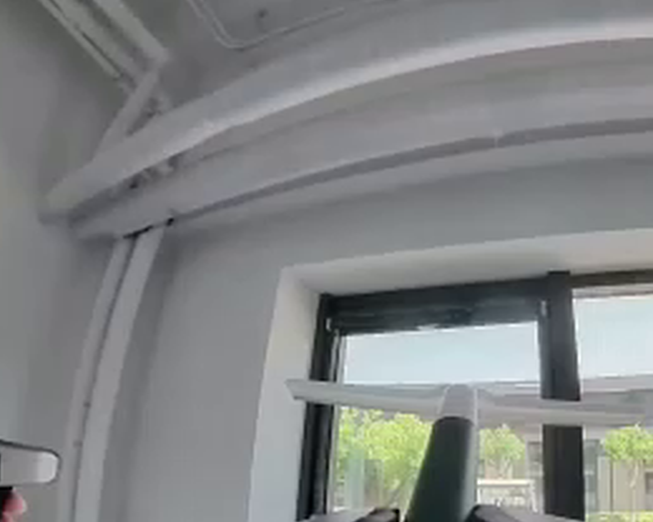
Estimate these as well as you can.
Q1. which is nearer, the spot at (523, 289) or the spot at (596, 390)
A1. The spot at (596, 390)

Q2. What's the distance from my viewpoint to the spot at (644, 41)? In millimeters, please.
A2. 637 millimetres

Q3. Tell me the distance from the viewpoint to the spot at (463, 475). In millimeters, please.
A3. 98 millimetres

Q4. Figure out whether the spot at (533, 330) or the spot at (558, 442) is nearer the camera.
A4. The spot at (558, 442)

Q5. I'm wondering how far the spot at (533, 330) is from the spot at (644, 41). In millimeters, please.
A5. 968 millimetres

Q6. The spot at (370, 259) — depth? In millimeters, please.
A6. 1257 millimetres

